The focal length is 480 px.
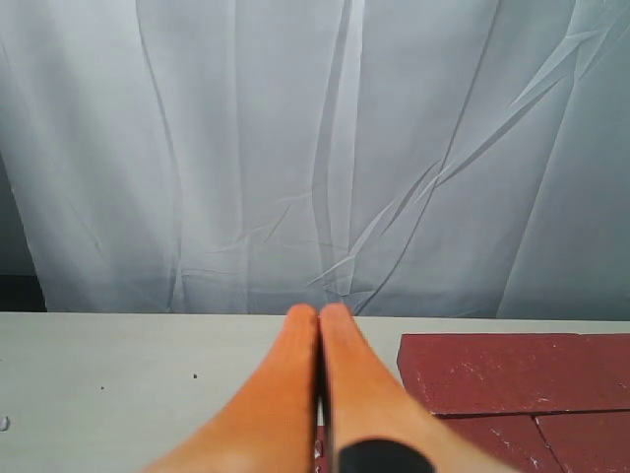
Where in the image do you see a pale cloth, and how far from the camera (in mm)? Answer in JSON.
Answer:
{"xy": [295, 148], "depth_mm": 641}

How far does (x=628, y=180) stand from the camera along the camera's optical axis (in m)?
0.688

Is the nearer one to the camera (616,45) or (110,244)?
(616,45)

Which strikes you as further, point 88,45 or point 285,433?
point 88,45

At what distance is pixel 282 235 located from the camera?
27.78 inches

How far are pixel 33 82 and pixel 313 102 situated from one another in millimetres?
337

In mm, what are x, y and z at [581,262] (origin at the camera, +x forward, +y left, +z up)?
(758, -415, -74)

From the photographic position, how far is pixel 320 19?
22.17 inches

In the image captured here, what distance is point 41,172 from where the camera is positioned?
2.116ft

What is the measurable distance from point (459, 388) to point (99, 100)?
21.44 inches

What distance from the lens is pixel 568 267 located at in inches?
29.96

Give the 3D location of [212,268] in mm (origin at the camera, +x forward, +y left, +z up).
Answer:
(726, 152, -80)

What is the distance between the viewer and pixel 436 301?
78.8cm

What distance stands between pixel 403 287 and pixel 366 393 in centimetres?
71.5

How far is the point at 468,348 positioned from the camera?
0.606m

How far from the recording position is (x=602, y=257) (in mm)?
754

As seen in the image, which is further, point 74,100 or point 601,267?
point 601,267

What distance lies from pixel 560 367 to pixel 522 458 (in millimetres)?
157
